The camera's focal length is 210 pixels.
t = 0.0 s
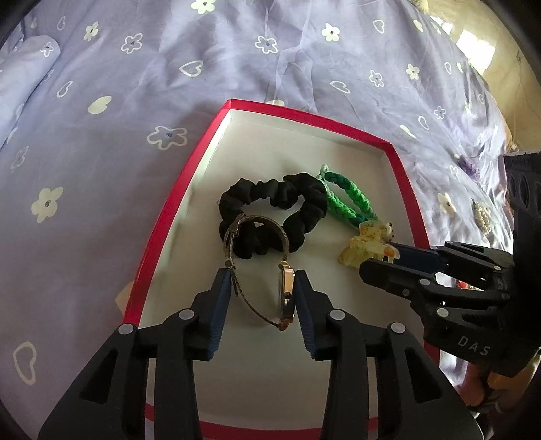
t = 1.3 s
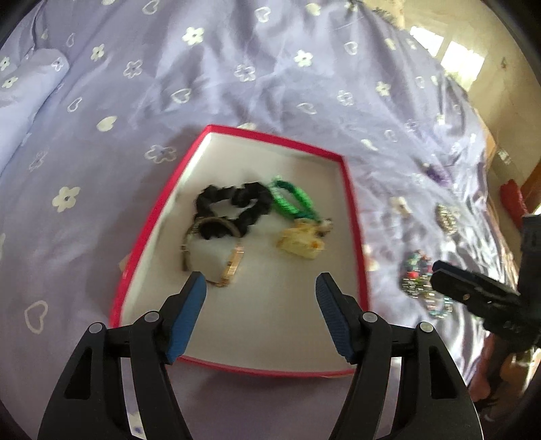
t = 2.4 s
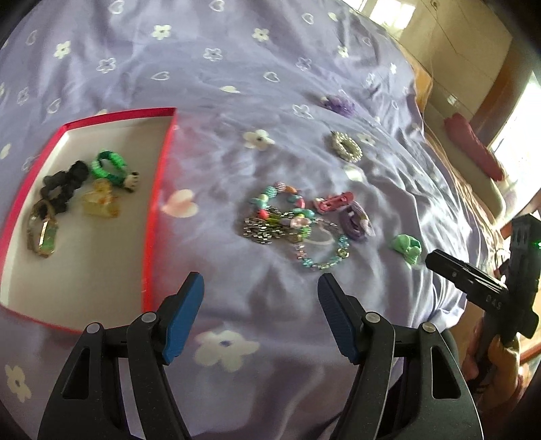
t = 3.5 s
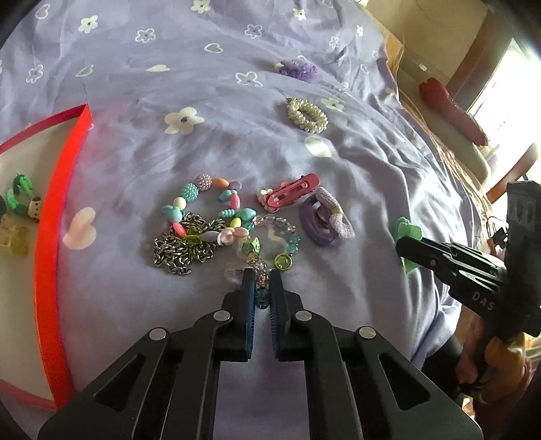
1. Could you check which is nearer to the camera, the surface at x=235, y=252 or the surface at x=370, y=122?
surface at x=235, y=252
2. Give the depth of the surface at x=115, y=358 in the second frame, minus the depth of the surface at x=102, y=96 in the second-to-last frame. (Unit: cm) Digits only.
-19.7
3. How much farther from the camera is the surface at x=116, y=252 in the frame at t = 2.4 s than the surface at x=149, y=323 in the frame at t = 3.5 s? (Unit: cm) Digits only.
5.7
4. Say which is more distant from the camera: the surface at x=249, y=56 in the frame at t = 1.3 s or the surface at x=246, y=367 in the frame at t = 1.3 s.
surface at x=249, y=56 in the frame at t = 1.3 s
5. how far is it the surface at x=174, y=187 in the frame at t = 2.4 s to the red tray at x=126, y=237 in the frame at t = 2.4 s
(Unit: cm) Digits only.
7.3
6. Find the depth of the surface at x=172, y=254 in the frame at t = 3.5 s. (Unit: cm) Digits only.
12.5
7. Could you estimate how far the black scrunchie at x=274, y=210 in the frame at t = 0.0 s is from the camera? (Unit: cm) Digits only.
16.3
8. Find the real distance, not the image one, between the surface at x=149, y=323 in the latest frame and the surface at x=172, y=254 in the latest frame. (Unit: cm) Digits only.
4.7
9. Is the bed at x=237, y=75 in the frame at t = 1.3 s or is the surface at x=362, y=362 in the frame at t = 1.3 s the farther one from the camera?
bed at x=237, y=75 in the frame at t = 1.3 s
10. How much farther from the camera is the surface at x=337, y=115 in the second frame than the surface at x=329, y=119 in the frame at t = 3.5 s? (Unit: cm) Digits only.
12.7
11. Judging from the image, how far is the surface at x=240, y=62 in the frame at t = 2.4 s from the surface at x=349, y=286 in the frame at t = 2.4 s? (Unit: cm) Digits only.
49.8
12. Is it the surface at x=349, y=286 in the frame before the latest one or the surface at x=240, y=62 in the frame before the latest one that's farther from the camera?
surface at x=240, y=62 in the frame before the latest one
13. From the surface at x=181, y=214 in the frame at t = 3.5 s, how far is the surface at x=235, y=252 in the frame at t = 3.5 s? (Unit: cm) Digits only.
4.7
